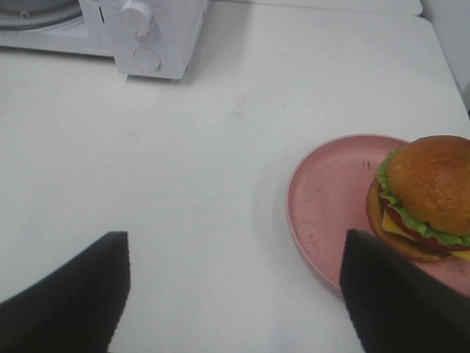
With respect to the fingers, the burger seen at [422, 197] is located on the right.
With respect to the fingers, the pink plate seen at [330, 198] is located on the right.
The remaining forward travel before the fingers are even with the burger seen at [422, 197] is 16.8 cm.
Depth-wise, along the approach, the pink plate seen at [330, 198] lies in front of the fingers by 26.4 cm.
